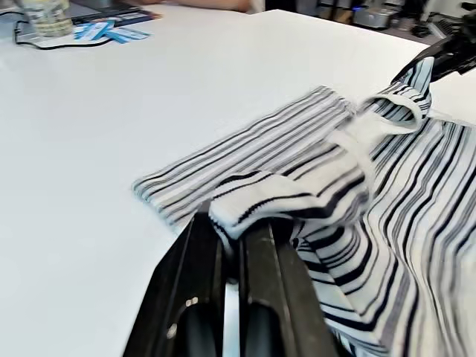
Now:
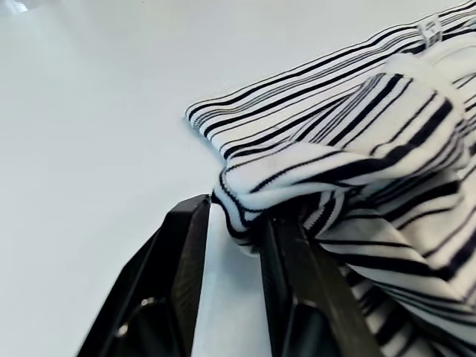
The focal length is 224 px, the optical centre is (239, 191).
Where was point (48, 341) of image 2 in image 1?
[41, 280]
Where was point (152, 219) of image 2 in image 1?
[96, 210]
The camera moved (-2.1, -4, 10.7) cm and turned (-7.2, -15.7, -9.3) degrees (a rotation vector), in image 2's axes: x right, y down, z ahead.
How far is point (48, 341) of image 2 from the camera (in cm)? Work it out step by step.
Same point in image 1: (41, 280)
Lens distortion: small
Corrected for the turn = (41, 280) rotated by (7.2, 15.7, 9.3) degrees = (128, 215)
Shift in y = 215 - 341 = -126 px
Pixels from centre = 215 - 191 = 24 px
Depth = (focal length * move down - pixels from centre * move ahead) / shift = (224 * (-4) - 24 * 10.7) / (-126) = (-896 - 256.8) / (-126) = -1152.8 / (-126) = 9.1 cm
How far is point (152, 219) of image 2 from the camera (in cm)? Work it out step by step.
Same point in image 1: (96, 210)
Lens distortion: small
Corrected for the turn = (96, 210) rotated by (7.2, 15.7, 9.3) degrees = (172, 165)
Shift in y = 165 - 219 = -54 px
Pixels from centre = 165 - 191 = -26 px
Depth = (focal length * move down - pixels from centre * move ahead) / shift = (224 * (-4) - (-26) * 10.7) / (-54) = (-896 - (-278.2)) / (-54) = -617.8 / (-54) = 11.4 cm
